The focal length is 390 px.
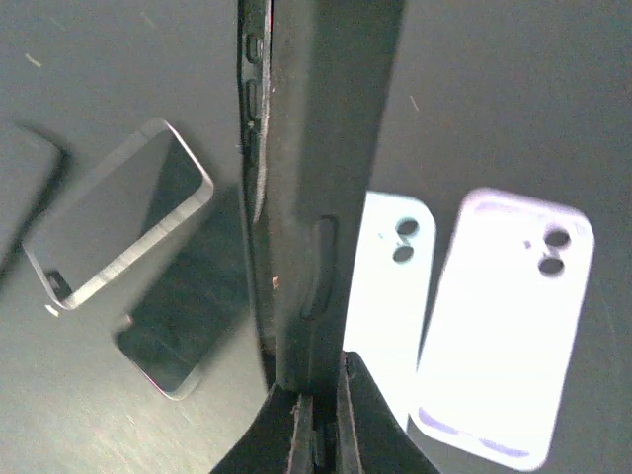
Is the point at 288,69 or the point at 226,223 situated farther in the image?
the point at 226,223

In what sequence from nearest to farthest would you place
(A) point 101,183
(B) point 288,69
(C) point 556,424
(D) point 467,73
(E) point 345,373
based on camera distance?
1. (B) point 288,69
2. (E) point 345,373
3. (C) point 556,424
4. (D) point 467,73
5. (A) point 101,183

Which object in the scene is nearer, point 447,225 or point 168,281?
point 447,225

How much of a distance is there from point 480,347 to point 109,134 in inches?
12.29

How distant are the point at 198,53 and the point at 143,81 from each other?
5.0 cm

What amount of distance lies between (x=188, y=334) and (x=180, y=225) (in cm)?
7.7

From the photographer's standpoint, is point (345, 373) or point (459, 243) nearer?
point (345, 373)

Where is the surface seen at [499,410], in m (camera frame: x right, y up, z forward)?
(0.111, -0.102, 0.227)

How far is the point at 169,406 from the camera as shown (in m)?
0.26

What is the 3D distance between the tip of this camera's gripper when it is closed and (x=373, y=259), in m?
0.16

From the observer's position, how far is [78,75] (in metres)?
0.32

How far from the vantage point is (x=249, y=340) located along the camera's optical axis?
0.859 feet

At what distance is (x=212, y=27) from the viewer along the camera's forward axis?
1.005ft

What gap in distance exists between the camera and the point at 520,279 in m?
0.24

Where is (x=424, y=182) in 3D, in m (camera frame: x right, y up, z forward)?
(0.075, 0.038, 0.259)

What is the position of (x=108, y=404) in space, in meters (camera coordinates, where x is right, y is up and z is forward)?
(-0.144, -0.118, 0.271)

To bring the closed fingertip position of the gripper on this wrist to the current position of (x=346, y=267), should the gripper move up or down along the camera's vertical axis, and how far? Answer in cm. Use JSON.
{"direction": "up", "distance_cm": 2.9}

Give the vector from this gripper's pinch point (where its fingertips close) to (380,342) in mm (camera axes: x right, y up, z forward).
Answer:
(41, -33, 150)

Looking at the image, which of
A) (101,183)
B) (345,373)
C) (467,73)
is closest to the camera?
(345,373)

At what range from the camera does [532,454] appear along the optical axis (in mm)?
218

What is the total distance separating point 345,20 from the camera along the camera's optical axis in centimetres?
4.2

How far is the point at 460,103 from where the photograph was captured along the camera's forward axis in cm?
26.4

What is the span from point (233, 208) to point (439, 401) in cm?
18.4

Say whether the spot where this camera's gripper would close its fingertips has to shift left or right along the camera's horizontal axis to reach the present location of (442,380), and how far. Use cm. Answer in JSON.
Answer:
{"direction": "right", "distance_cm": 7.7}

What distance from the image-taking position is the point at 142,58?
1.025 feet

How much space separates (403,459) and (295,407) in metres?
0.02

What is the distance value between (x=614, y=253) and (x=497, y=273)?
71 mm
